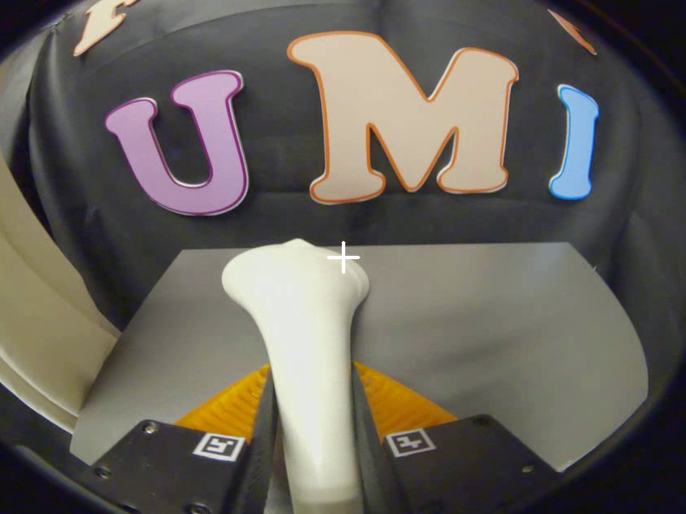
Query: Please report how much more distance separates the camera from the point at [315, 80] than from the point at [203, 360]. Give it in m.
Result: 0.106 m.
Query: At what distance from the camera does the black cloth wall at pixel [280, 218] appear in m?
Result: 0.461 m.
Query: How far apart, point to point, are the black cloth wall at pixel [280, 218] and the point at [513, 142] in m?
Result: 0.453 m.
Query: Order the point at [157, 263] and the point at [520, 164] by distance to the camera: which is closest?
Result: The point at [520, 164].
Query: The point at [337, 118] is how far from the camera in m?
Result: 0.332 m.
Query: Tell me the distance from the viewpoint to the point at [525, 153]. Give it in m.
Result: 0.349 m.
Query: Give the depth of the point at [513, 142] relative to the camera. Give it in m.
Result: 0.340 m.
